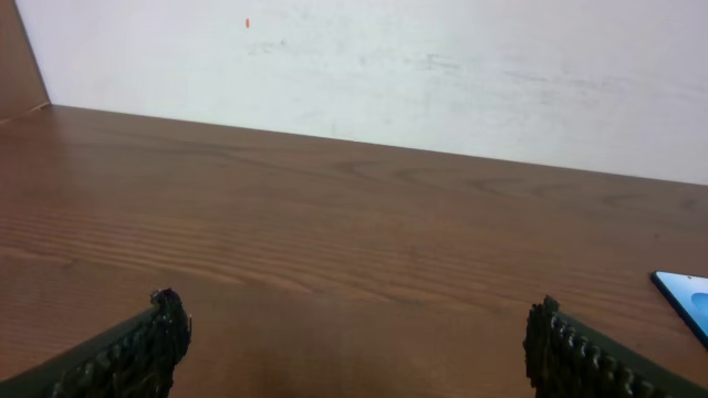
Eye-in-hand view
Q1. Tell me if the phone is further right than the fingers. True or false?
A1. True.

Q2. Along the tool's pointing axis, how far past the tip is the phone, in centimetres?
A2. 22.0 centimetres.

